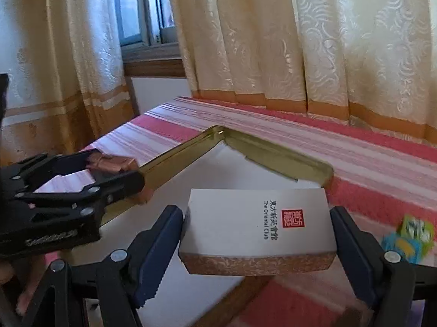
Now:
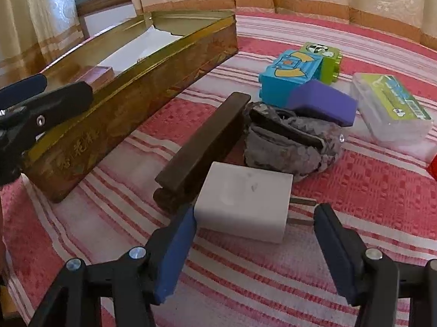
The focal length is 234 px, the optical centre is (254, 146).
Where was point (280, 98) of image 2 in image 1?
hidden
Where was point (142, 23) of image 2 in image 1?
[210, 135]
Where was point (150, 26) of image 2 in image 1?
[219, 141]
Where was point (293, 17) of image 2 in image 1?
[369, 135]
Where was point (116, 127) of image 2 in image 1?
[218, 325]
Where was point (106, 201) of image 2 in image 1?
out of view
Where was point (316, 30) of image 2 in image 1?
[397, 161]
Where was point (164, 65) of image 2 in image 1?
hidden
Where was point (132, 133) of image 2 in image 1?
[230, 322]
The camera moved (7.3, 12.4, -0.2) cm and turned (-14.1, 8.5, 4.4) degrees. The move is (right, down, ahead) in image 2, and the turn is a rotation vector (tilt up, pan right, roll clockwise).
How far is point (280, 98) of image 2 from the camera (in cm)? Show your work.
Same point in image 1: hidden, so can't triangulate
Depth ≈ 19.0 cm
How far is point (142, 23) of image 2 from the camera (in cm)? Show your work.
Same point in image 1: (210, 135)
Lens distortion: too large to triangulate
Depth ≈ 33.0 cm
